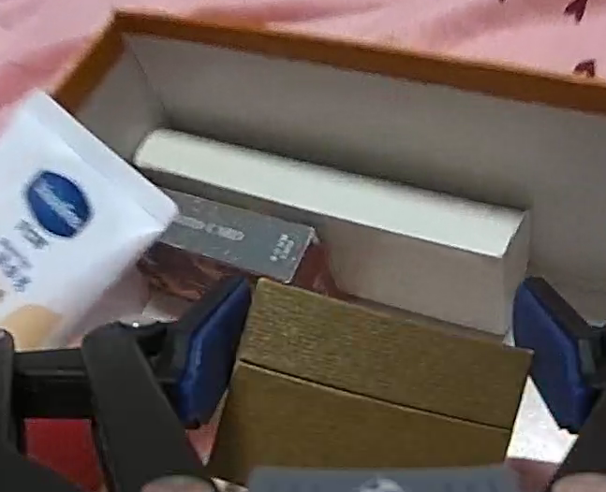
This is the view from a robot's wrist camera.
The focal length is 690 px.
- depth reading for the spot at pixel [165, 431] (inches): 2.9
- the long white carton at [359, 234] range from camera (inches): 9.7
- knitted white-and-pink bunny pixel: Not in view
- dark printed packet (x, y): [237, 254]
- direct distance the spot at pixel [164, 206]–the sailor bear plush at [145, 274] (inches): Not in view
